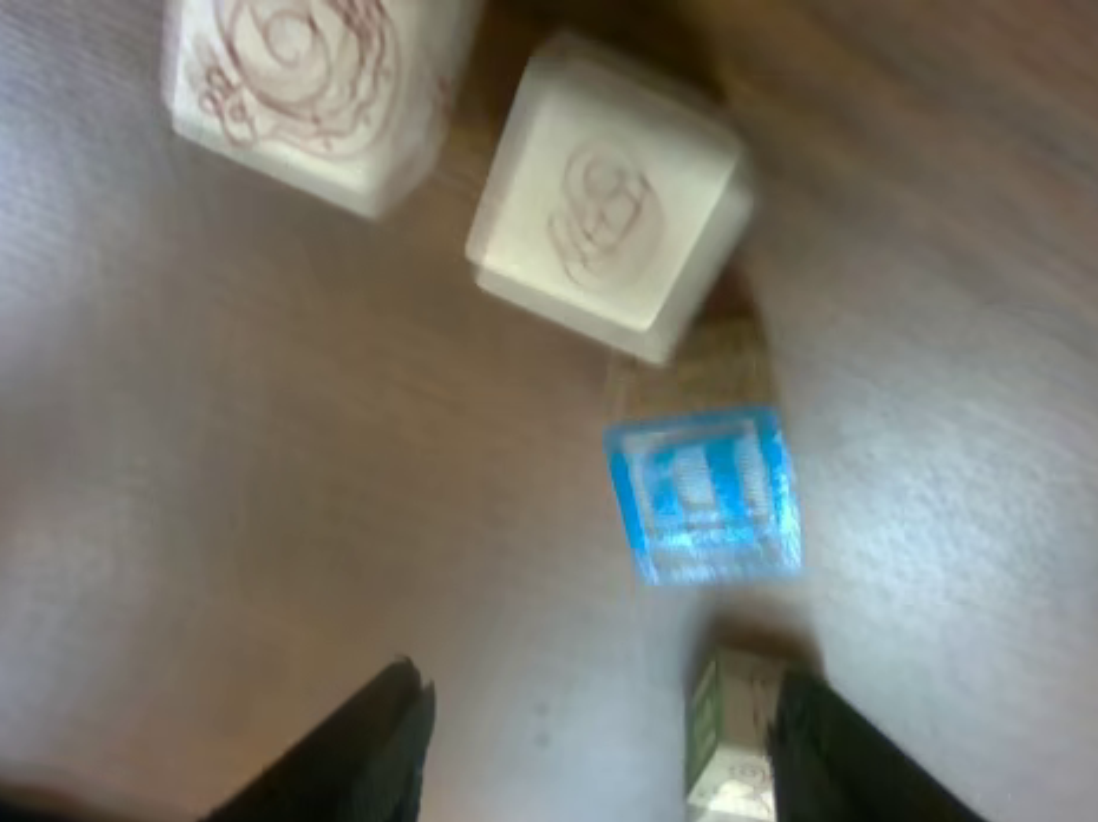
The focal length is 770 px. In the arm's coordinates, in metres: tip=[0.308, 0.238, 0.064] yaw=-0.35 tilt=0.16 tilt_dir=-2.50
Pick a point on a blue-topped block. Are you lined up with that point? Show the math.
Blue-topped block: at (704, 483)
Spot straight below the gripper: (617, 499)
Gap right in the image ~ 0.014 m
Gap up in the image ~ 0.004 m
Image right, in the arm's axes = (cos(yaw), sin(yaw)) = (cos(-0.35), sin(-0.35)) = (0.939, -0.343)
Image up, in the arm's axes = (-sin(yaw), cos(yaw)) = (0.343, 0.939)
Move = gap right * image right + gap up * image up = 0.014 * (0.939, -0.343) + 0.004 * (0.343, 0.939) = (0.015, -0.001) m
New position = tip + move = (0.308, 0.238) + (0.015, -0.001) = (0.323, 0.237) m
Distance to move = sqrt(0.015**2 + (-0.001)**2) = 0.015 m
Lined up (within 0.02 m)? 0.015 < 0.02, so yes
